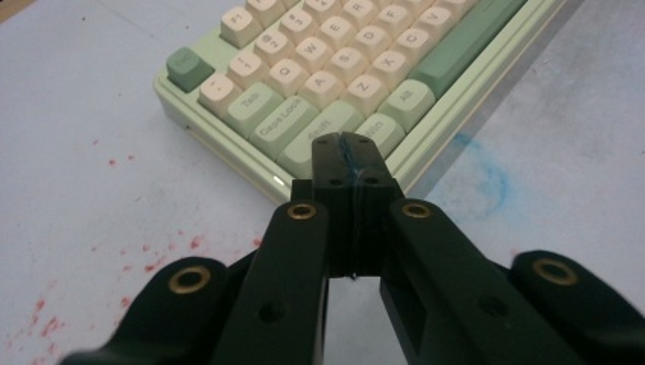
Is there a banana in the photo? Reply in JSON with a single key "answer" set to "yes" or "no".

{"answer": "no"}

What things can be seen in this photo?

A keyboard and a black gripper are in view, over a pale surface with red and blue marks.

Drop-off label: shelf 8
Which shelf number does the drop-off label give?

The label gives shelf 8.

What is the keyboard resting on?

The keyboard is on a pale surface with coloured stains.

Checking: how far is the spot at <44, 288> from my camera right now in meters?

Roughly 0.162 metres

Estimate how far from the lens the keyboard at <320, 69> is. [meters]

Roughly 0.166 metres

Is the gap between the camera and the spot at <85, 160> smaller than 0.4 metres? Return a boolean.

True

